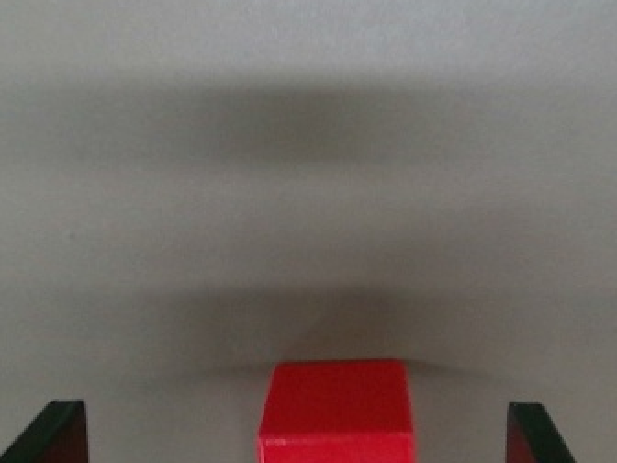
Q: Within 2 inches, is the end effector aimed at the red block @ (335, 443)?
Options: No | Yes
A: Yes
Q: Compute the distance along the gripper's forward axis from the finger tips to the red block @ (335, 443).
Options: 0.9 inches | 2.0 inches | 1.3 inches
A: 2.0 inches
